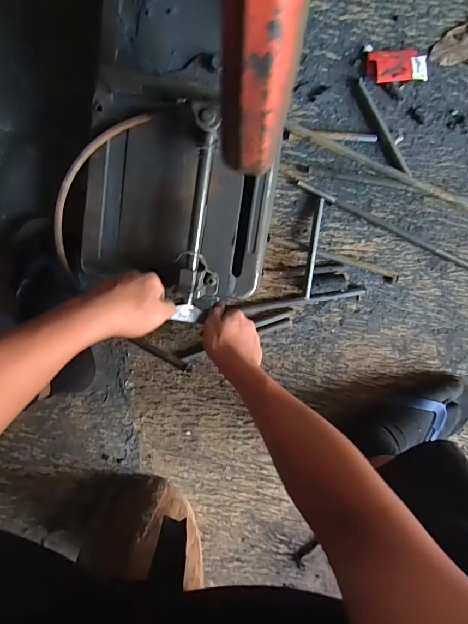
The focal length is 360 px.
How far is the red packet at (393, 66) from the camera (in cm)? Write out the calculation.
Opposite edges: (366, 68), (427, 64)
Real size ≈ 8.7 cm
Size in the image = sqrt((427 - 366)^2 + (68 - 64)^2) = 61 px
Distance from the camera = focal length * real size / size in the image = 360 * 8.7 / 61 = 51.3 cm
